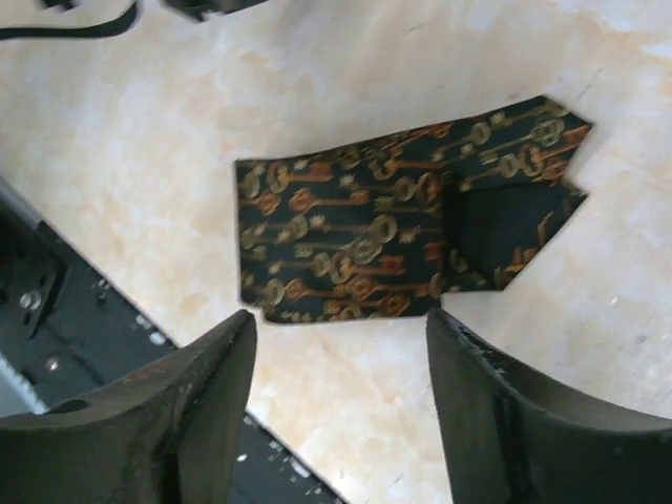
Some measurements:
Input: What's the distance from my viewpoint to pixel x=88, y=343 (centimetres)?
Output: 33 cm
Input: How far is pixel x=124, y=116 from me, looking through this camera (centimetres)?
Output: 31 cm
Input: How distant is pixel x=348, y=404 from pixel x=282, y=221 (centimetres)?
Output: 11 cm
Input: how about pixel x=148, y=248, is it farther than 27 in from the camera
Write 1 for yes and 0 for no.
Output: 0
